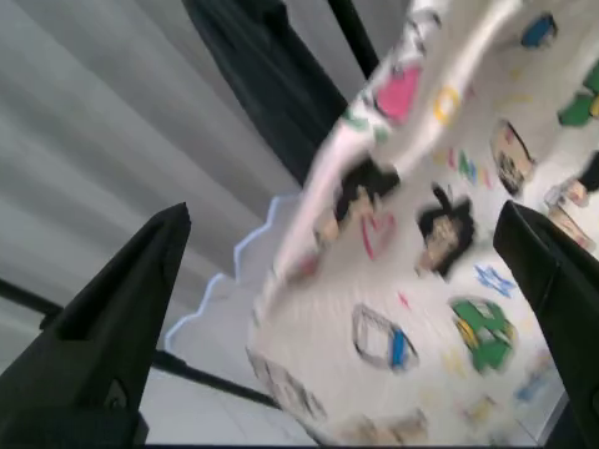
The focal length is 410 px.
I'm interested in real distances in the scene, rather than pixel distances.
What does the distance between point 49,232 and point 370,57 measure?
966mm

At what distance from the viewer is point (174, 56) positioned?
1170mm

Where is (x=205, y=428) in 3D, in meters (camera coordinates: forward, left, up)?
(1.230, 0.286, -0.625)

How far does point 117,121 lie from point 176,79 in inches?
8.30

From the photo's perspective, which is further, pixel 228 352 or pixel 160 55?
pixel 228 352

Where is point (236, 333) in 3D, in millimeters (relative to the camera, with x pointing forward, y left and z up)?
(1374, 212, -372)

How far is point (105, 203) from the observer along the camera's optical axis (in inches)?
47.01

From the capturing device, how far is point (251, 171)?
149.5cm

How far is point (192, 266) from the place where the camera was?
4.785 feet

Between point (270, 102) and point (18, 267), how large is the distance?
0.887m

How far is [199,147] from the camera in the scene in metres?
1.315

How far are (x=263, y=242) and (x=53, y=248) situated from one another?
26.88 inches

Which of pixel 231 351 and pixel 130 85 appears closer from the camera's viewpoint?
pixel 130 85

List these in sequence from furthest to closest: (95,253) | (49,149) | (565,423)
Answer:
(95,253) → (49,149) → (565,423)

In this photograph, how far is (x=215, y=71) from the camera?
124.8 cm

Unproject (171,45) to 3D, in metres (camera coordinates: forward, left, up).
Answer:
(1.154, 0.362, 0.509)

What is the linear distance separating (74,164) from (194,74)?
428mm

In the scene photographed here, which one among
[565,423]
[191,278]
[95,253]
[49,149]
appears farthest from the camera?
[191,278]

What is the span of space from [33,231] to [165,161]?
407 mm

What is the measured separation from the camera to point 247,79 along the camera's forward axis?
0.688 metres

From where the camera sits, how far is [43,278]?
1.173 m

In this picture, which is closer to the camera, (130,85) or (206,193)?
(130,85)

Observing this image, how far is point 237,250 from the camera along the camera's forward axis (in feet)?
5.118
